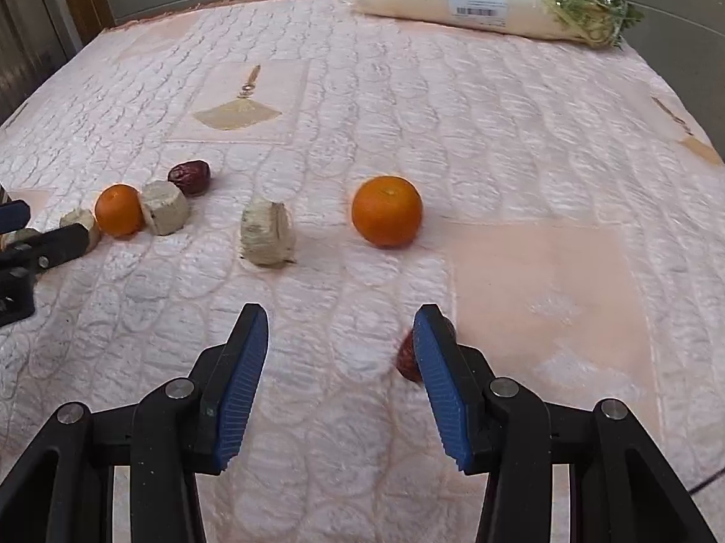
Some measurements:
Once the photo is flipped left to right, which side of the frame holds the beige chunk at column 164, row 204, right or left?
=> right
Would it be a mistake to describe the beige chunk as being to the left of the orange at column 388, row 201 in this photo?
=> no
